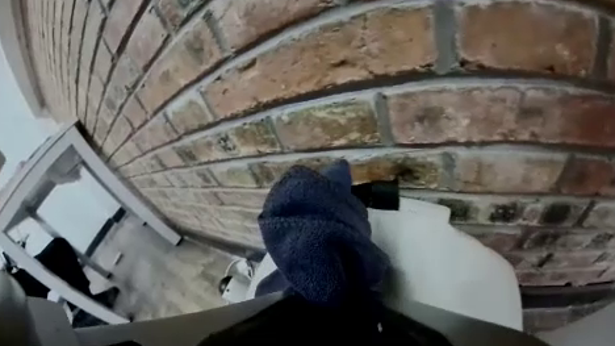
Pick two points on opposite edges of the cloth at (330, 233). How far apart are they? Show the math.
Real size ≈ 5.9 cm
Edges: (261, 232), (369, 234)
Size in the image = sqrt((369 - 261)^2 + (234 - 232)^2) = 108 px
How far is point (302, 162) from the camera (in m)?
0.230
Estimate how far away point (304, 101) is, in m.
0.169
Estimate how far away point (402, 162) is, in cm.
18.2
